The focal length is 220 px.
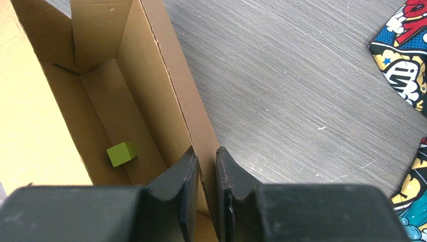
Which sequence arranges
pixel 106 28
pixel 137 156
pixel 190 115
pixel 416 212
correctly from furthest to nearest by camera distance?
pixel 416 212 > pixel 137 156 > pixel 106 28 > pixel 190 115

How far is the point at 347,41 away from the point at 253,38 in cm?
14.3

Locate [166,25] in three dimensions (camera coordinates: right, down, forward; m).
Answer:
(-0.031, -0.068, 0.152)

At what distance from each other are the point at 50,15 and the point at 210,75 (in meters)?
0.199

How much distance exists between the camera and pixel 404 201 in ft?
1.041

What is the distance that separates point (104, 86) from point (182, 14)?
15.7 cm

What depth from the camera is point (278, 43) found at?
32.9cm

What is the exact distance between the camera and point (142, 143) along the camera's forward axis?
0.303 meters

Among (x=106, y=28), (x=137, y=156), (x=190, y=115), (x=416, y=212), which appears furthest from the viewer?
(x=416, y=212)

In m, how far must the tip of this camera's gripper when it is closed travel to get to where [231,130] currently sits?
0.187

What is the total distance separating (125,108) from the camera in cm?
30.5

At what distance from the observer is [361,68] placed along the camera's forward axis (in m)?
0.329

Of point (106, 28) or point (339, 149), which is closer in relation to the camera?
point (106, 28)

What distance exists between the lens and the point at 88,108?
0.274 m

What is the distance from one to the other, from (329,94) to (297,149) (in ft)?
0.320

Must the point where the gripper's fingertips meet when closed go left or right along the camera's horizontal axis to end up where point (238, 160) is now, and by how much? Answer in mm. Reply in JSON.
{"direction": "right", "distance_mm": 46}

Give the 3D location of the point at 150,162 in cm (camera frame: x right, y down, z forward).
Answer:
(-8.3, 5.4, 30.0)

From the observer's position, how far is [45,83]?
0.468 ft

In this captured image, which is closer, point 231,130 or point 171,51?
point 171,51

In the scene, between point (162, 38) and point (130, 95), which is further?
point (130, 95)

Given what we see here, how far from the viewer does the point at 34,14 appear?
0.178 meters

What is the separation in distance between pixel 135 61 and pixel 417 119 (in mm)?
414

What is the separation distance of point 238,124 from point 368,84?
208 mm

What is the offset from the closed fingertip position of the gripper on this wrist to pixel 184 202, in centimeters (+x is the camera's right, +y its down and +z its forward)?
(-0.5, 0.8, -7.9)

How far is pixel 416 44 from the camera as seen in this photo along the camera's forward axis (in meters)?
0.303

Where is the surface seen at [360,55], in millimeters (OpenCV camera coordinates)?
(227, -103, 328)

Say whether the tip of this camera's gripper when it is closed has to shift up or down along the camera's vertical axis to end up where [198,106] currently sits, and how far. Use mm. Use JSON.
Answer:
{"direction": "up", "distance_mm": 29}
